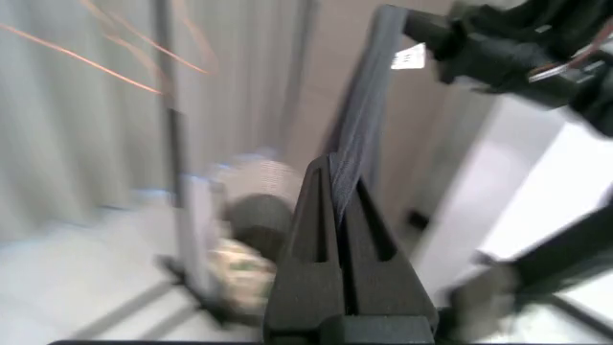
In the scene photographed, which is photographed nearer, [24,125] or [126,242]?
[24,125]

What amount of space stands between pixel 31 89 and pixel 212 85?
0.681 metres

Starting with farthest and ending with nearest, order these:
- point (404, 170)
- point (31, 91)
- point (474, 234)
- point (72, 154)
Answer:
point (404, 170) > point (72, 154) > point (31, 91) > point (474, 234)

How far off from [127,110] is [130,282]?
2.215 ft

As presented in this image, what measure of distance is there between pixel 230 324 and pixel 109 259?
0.579 meters

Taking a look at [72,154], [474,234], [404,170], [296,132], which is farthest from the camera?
[296,132]

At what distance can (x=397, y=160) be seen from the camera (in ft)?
4.780

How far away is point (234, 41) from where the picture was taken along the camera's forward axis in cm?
146.2

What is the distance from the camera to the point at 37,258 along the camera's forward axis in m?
1.199

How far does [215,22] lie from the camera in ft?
4.452

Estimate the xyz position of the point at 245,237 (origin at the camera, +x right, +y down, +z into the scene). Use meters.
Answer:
(-0.241, 0.256, 1.264)

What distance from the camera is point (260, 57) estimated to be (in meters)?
1.648

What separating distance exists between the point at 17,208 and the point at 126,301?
53.1 cm

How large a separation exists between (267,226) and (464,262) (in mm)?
780

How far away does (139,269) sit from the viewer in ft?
4.049

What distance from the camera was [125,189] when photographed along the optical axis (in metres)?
1.399

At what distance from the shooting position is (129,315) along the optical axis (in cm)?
107.6

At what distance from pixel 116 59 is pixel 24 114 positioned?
0.346 metres

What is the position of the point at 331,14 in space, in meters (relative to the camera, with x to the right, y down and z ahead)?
(0.126, -0.755, 1.474)

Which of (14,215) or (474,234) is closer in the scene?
(474,234)

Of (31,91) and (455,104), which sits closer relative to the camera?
(31,91)

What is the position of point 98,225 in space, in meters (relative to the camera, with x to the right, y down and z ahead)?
(-0.906, 0.226, 1.352)

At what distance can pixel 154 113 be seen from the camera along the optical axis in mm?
1359
